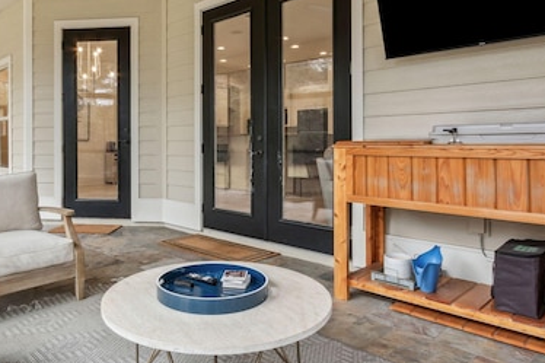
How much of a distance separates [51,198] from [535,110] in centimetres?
526

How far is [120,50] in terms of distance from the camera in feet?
17.7

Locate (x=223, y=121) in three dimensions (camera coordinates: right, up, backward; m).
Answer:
(-0.56, 0.67, -4.82)

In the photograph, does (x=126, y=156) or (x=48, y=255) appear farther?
(x=126, y=156)

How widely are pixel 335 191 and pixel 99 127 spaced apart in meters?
3.72

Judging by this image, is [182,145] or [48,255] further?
[182,145]

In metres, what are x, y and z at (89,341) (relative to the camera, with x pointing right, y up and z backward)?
(-1.00, -0.86, -2.35)

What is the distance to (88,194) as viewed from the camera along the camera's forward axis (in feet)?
18.3

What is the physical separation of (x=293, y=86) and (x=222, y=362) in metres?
2.64

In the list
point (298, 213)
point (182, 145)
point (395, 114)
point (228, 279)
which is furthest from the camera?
point (182, 145)

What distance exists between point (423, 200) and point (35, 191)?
2.66 metres

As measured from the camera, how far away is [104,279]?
3366 millimetres

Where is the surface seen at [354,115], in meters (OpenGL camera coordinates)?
(0.65, 0.54, -3.66)

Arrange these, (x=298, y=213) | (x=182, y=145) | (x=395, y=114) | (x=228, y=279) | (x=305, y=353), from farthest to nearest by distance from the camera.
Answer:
1. (x=182, y=145)
2. (x=298, y=213)
3. (x=395, y=114)
4. (x=305, y=353)
5. (x=228, y=279)

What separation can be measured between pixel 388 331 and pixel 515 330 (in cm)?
62

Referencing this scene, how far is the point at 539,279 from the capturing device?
101 inches

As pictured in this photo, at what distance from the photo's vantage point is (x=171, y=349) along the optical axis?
1.42 meters

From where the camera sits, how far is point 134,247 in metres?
4.38

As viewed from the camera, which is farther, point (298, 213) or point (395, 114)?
point (298, 213)

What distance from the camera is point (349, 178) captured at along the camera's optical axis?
10.0 feet

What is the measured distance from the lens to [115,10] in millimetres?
5377

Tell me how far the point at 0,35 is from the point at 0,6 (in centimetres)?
49

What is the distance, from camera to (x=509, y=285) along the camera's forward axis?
2.59 metres
